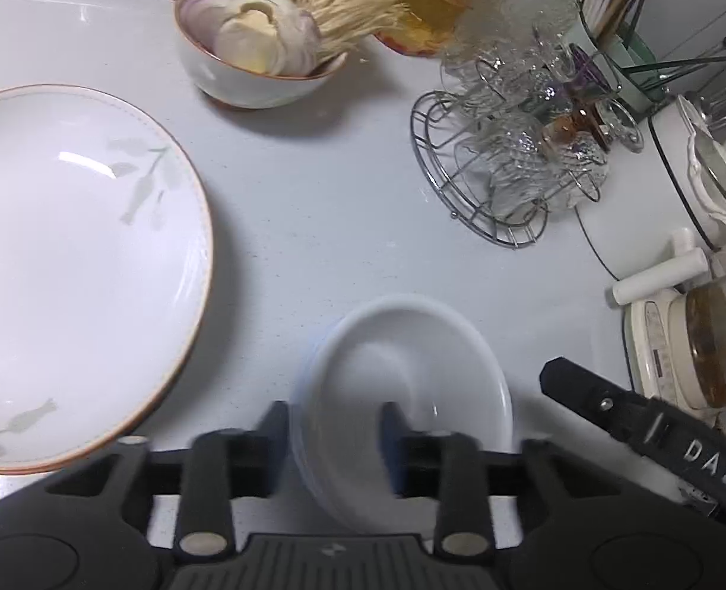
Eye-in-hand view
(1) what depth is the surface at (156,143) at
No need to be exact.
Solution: 0.20 meters.
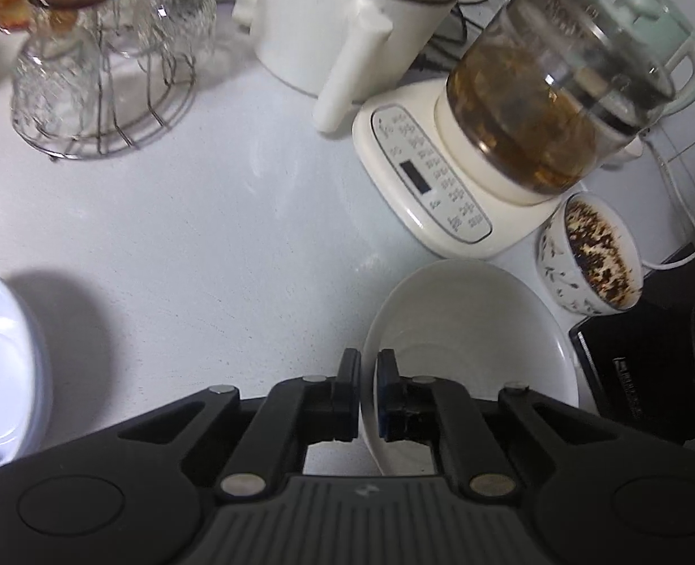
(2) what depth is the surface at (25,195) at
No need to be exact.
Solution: 0.24 meters.
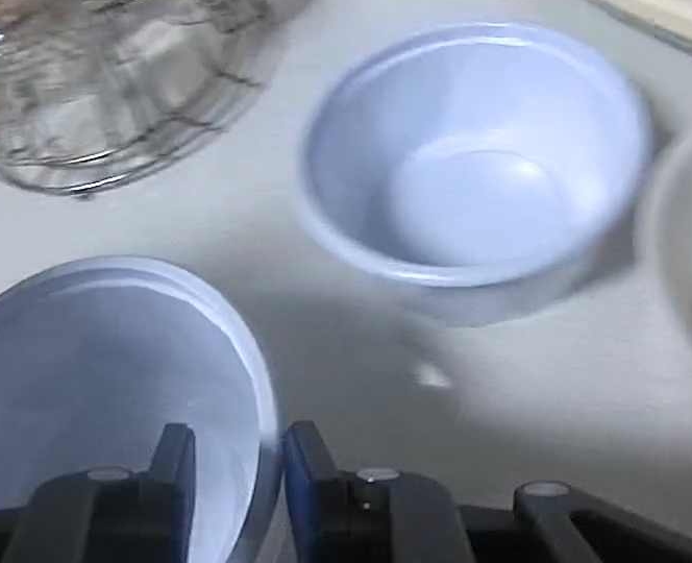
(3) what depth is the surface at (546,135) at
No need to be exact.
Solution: 0.29 meters.
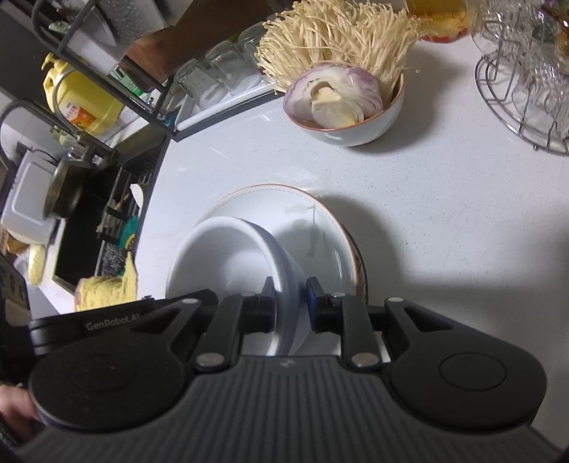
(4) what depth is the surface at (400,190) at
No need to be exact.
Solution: 0.23 meters.
